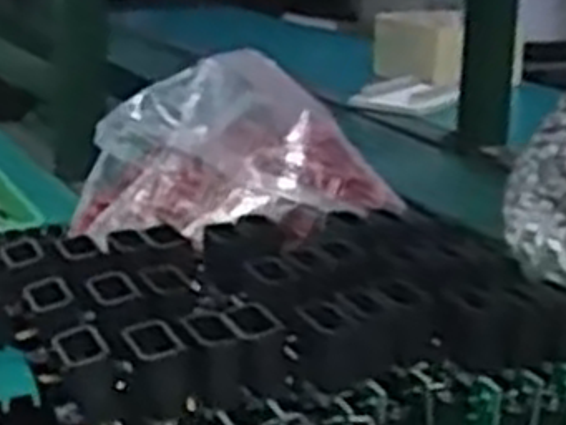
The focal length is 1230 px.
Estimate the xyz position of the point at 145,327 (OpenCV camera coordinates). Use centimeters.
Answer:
(-5.5, 4.6, 48.9)

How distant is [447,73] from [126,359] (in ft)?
3.662

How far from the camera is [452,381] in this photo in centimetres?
52.7

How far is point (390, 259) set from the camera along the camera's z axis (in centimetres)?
58.4

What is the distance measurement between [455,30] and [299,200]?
780 millimetres

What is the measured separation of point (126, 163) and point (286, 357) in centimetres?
42.8

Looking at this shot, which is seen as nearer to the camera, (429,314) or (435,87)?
(429,314)

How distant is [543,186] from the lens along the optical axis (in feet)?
2.547

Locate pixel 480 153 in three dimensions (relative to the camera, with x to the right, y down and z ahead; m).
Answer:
(0.202, -0.061, 1.273)

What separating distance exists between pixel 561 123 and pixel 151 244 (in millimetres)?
340

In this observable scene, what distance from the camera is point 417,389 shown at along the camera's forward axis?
525 millimetres

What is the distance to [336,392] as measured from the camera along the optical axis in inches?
19.66

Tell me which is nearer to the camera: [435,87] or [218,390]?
[218,390]

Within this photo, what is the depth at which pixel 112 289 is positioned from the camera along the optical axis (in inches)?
20.85

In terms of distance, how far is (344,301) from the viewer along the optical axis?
518mm

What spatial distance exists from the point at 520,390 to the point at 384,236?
0.401 feet

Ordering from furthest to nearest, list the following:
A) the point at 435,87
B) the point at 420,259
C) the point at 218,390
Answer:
the point at 435,87
the point at 420,259
the point at 218,390

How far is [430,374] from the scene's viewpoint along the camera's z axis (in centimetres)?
52.7

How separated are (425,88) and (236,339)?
1.126 m

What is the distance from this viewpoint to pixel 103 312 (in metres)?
0.513

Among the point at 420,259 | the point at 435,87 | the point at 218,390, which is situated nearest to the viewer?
the point at 218,390

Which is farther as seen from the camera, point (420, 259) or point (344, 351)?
point (420, 259)

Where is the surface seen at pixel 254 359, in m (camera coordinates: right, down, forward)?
(-0.011, 0.058, 0.489)
